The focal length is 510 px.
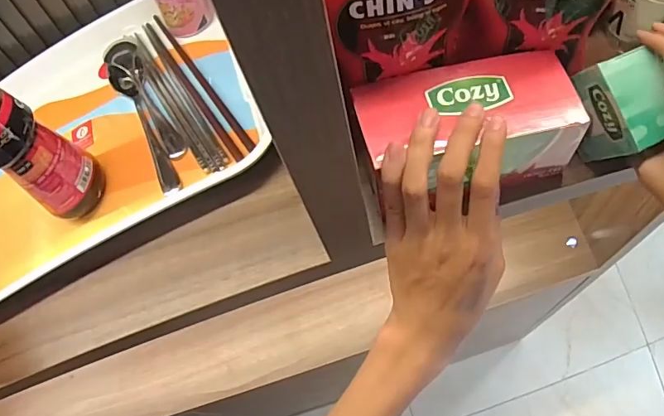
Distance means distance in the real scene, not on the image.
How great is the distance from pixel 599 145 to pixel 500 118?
0.324 ft

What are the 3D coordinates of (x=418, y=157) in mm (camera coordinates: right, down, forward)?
(50, -31, 298)

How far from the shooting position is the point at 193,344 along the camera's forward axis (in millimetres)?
808

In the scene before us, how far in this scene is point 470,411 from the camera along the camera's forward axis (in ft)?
4.44

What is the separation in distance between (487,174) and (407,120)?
0.06 metres

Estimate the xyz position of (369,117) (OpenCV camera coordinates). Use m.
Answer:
(0.022, -0.058, 0.323)

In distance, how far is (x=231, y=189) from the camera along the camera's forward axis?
404mm

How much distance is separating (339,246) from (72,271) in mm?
239

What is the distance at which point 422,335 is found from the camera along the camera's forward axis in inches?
13.19

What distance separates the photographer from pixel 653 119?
0.983 feet

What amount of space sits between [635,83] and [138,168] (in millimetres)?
399

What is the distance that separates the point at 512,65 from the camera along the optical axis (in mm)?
329

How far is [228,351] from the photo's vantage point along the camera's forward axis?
796mm

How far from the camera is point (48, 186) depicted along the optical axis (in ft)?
1.18

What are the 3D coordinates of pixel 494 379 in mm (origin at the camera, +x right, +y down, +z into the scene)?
(483, 509, 1403)

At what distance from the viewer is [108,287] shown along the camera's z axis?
15.35 inches
